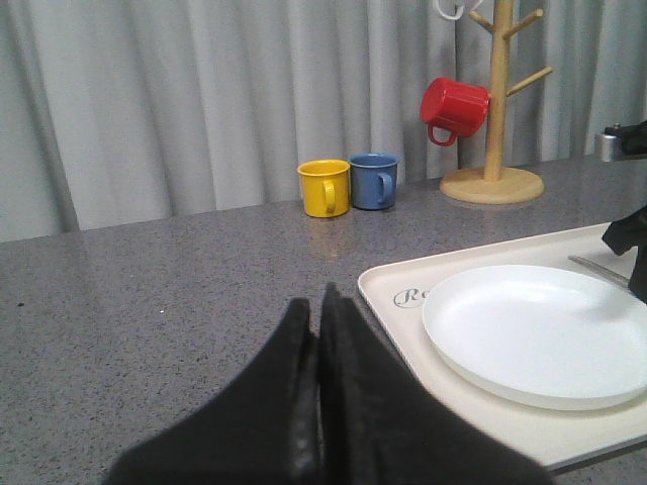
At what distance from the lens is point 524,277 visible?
486mm

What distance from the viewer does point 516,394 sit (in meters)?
0.344

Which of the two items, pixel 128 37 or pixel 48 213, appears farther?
pixel 48 213

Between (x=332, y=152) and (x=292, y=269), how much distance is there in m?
0.287

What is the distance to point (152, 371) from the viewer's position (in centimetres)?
42.1

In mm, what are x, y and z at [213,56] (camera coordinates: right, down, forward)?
(-157, -233, 708)

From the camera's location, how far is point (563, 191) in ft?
2.458

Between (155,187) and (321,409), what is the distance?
2.299 feet

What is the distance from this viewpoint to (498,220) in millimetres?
666

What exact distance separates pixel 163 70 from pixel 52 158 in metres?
0.206

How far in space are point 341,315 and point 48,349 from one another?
453 mm

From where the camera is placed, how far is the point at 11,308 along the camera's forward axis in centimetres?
54.2

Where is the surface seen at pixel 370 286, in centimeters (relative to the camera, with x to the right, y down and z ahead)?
(4.8, 7.0, 52.0)

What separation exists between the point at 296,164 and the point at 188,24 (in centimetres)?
25.7

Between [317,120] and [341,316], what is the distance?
0.694 meters

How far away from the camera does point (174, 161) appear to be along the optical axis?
76.2 cm

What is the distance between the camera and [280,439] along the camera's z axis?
0.061 metres

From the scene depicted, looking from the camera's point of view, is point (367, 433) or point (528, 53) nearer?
point (367, 433)

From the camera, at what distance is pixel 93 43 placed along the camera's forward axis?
0.664 m

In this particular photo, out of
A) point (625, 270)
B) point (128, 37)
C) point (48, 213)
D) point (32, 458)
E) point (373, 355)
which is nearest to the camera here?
point (373, 355)

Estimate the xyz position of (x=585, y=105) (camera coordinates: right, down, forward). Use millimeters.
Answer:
(463, -203, 886)

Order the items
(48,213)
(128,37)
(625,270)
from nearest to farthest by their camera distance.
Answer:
(625,270)
(128,37)
(48,213)
